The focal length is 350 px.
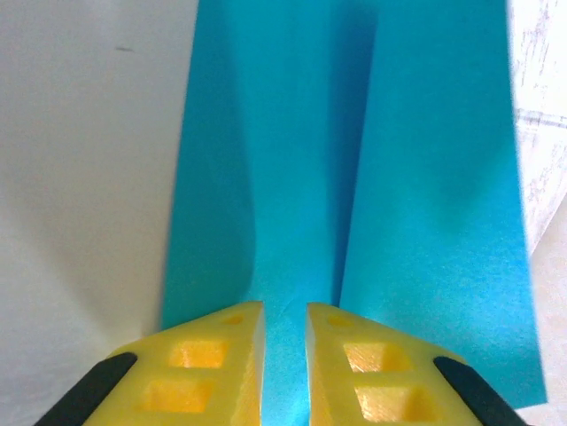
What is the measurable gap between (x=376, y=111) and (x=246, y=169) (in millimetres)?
48

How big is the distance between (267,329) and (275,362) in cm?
1.7

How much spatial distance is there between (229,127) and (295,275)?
0.053 m

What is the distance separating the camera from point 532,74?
0.634 feet

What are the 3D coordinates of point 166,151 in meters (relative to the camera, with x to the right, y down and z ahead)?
(-0.020, -0.011, 0.061)

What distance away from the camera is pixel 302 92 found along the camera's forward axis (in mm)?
82

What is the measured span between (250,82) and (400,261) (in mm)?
75

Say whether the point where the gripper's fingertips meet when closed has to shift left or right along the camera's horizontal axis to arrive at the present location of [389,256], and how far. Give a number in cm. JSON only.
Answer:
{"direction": "right", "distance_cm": 3.4}

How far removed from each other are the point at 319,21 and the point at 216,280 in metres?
0.064

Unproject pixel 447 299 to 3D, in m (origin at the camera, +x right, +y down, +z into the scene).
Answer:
(0.053, 0.028, 0.111)

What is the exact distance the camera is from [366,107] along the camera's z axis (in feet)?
0.335

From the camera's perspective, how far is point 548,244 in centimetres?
64.2

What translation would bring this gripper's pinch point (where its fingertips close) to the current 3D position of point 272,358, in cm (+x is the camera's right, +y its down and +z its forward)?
(-0.4, 1.9, 2.0)

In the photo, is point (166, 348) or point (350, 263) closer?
point (166, 348)

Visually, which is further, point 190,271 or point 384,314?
point 384,314

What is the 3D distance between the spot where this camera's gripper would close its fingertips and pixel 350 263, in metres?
0.037

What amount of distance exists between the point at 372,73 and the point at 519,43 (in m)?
0.114

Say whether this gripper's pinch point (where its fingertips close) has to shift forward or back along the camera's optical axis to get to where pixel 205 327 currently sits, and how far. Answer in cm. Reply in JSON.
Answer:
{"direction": "back", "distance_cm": 2.2}

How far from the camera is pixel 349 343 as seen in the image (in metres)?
0.069

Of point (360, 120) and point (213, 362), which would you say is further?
point (360, 120)

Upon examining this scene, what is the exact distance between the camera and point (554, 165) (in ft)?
1.262

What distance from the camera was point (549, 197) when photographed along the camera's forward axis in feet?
1.564

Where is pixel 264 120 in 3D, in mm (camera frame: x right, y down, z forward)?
(-4, -20, 76)

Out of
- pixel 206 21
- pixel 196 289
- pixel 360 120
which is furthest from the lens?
pixel 360 120

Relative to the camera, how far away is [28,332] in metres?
0.056

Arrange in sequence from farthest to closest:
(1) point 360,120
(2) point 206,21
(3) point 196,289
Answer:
(1) point 360,120 > (3) point 196,289 > (2) point 206,21

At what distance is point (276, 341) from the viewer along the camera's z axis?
0.369 feet
